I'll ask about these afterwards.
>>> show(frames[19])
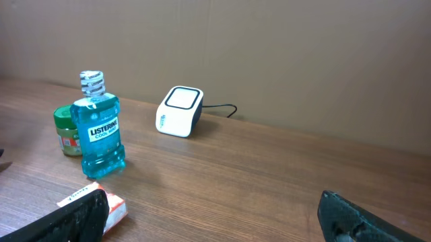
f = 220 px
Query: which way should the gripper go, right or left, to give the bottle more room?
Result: right
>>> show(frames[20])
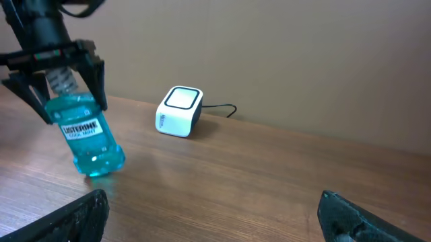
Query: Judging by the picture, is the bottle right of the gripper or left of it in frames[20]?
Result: left
